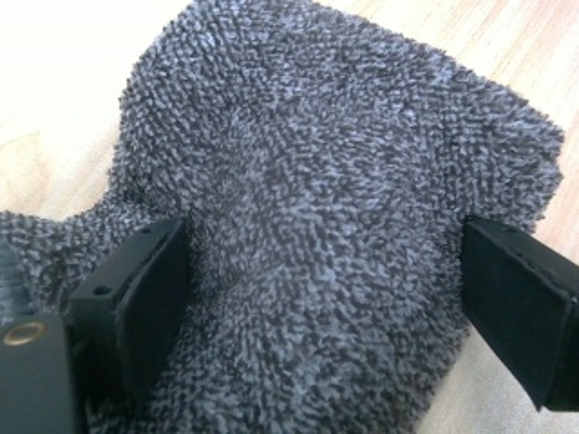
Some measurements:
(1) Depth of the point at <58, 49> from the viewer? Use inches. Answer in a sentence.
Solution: It's 5.7 in away.
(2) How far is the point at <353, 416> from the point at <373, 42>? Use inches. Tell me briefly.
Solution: 3.1 in or so.
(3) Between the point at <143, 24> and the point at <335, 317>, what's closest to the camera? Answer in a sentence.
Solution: The point at <335, 317> is nearer the lens.
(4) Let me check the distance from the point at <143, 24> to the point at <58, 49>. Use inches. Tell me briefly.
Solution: Best guess: 1.3 in.
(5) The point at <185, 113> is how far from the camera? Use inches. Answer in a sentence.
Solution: That's 3.5 in.
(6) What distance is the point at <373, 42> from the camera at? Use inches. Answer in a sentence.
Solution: The depth is 3.6 in.
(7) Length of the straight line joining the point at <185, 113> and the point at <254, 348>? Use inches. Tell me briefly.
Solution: approx 2.2 in
